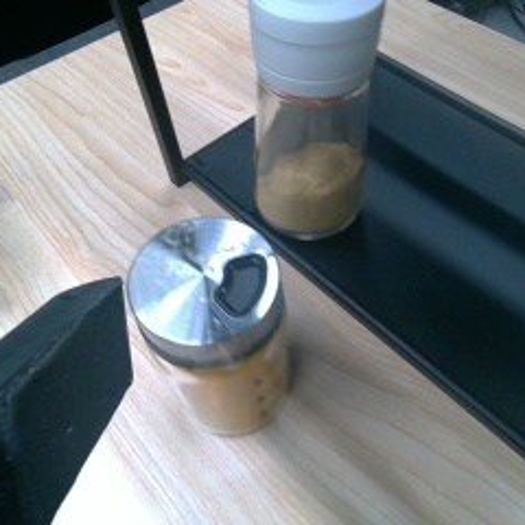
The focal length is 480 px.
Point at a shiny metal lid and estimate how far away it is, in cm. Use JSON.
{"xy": [211, 318], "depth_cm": 15.2}
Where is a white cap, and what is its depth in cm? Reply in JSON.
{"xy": [318, 47], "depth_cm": 18.4}
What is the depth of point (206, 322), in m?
0.152
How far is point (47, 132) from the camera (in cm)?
35.5
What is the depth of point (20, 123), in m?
0.362
